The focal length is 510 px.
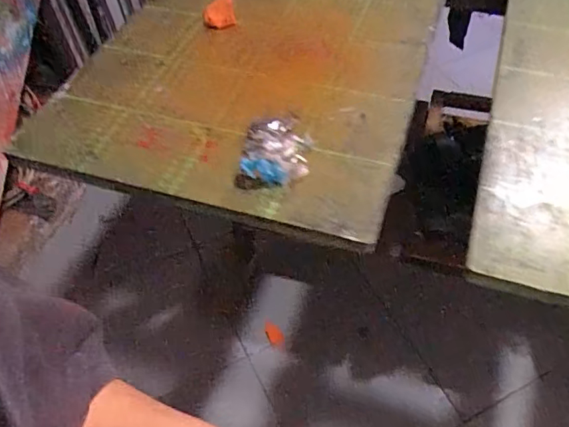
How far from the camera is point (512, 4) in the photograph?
66.6cm

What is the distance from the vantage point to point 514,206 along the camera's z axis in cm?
46.6

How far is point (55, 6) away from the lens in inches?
61.05

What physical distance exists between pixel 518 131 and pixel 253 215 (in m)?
0.295

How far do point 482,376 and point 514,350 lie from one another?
10.1 cm

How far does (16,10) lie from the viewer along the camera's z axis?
1283 millimetres

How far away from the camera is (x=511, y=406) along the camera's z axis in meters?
1.209

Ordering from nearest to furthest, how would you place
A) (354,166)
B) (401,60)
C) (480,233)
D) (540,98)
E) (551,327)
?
(480,233)
(354,166)
(540,98)
(401,60)
(551,327)

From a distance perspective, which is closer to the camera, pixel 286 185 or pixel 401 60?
pixel 286 185

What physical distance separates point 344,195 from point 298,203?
44mm

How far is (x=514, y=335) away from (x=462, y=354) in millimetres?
131

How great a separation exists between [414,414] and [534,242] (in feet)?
3.129

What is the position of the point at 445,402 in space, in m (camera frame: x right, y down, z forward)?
(0.397, 0.465, 1.243)

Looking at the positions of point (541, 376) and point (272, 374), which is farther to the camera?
point (272, 374)

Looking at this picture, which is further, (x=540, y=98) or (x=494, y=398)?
(x=494, y=398)

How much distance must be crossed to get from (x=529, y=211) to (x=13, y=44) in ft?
4.319

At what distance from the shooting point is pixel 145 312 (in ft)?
3.962

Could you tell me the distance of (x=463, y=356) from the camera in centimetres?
124.1

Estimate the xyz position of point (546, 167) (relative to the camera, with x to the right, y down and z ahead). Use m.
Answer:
(0.258, -0.045, 0.494)

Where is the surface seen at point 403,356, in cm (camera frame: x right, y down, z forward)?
(29.9, 36.1, 127.6)

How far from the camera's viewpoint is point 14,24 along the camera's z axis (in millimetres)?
1293

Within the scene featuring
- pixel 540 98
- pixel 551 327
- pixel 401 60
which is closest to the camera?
pixel 540 98

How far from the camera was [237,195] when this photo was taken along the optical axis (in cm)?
48.0
